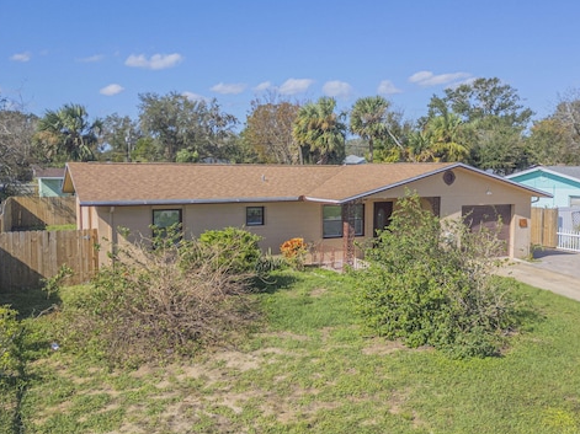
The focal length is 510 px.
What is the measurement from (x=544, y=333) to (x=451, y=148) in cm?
2383

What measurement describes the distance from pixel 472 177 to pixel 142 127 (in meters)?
37.8

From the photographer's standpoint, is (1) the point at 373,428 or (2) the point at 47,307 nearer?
(1) the point at 373,428

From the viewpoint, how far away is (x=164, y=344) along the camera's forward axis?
9.38m

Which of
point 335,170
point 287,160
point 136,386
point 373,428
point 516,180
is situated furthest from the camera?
point 287,160

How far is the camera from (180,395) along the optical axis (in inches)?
301

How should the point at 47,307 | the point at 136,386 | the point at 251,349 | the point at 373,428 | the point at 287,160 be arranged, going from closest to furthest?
1. the point at 373,428
2. the point at 136,386
3. the point at 251,349
4. the point at 47,307
5. the point at 287,160

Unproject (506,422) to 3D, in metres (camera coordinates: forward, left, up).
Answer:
(6.55, -2.87, -2.72)

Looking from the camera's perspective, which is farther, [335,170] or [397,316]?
[335,170]

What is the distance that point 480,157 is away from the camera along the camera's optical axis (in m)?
39.4

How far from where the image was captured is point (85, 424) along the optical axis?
6.74 meters

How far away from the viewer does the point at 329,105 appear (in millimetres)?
35821

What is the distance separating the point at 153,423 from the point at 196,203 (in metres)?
10.4

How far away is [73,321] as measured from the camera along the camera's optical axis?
10.2 metres

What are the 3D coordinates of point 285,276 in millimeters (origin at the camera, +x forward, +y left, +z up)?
(15956, 142, -1861)

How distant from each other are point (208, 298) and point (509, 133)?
3679 cm

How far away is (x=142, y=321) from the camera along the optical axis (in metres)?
9.62

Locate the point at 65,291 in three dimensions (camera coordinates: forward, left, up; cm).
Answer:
(1391, 600, -201)

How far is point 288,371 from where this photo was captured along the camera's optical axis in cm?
844

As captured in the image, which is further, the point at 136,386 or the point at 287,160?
the point at 287,160

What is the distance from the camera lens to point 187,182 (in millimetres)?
17863

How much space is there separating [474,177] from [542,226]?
555cm

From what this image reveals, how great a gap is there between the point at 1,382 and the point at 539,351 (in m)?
9.09
